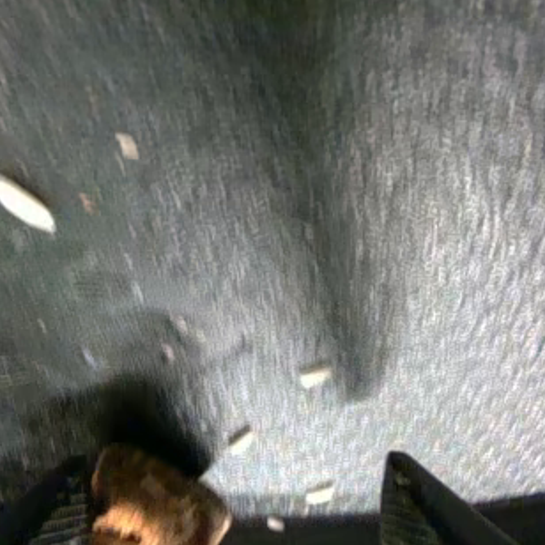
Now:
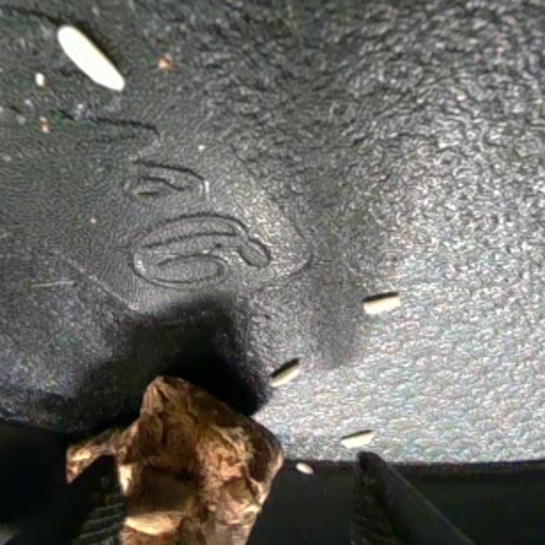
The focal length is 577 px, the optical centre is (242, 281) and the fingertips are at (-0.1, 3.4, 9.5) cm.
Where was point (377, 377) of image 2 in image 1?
[328, 437]
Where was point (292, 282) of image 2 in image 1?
[231, 360]
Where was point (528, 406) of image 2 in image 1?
[475, 451]
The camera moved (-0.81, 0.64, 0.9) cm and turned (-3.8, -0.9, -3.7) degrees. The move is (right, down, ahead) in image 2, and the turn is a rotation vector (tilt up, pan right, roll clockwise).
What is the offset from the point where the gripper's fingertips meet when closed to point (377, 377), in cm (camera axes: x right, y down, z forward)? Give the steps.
In image 1: (328, 437)
Lens distortion: small
Without the rotation = (328, 437) rotated by (3.8, 0.9, 3.7) degrees = (327, 402)
Shift in x = 327 - 377 = -50 px
Pixels from centre = 327 - 242 = 85 px
Depth = (focal length × move right - pixels from centre × move ahead) / shift = (577 × (-0.81) - 85 × 0.9) / (-50) = (-467.37 - 76.5) / (-50) = -543.87 / (-50) = 10.9 cm
Right of the camera = (x - centre x) × depth / focal length = (377 - 242) × 10.9 / 577 = 2.6 cm
Down from the camera = (y - centre y) × depth / focal length = (377 - 281) × 10.9 / 577 = 1.8 cm
From the fingertips = (right, down, depth) - fingertips = (2.6, 1.8, 10.9) - (-0.1, 3.4, 9.5) = (2.7, -1.6, 1.4) cm
Would closing now pinch that exact spot? no
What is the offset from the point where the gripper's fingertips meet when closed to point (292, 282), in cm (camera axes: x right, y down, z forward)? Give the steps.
In image 1: (231, 360)
Lens distortion: small
Without the rotation = (231, 360) rotated by (3.8, 0.9, 3.7) degrees = (236, 321)
Shift in x = 236 - 292 = -56 px
Pixels from centre = 236 - 242 = -6 px
Depth = (focal length × move right - pixels from centre × move ahead) / shift = (577 × (-0.81) - (-6) × 0.9) / (-56) = (-467.37 - (-5.4)) / (-56) = -461.97 / (-56) = 8.2 cm
Right of the camera = (x - centre x) × depth / focal length = (292 - 242) × 8.2 / 577 = 0.7 cm
Down from the camera = (y - centre y) × depth / focal length = (282 - 281) × 8.2 / 577 = 0.0 cm
From the fingertips = (right, down, depth) - fingertips = (0.7, 0.0, 8.2) - (-0.1, 3.4, 9.5) = (0.8, -3.4, -1.3) cm
Would closing now pinch that exact spot? no
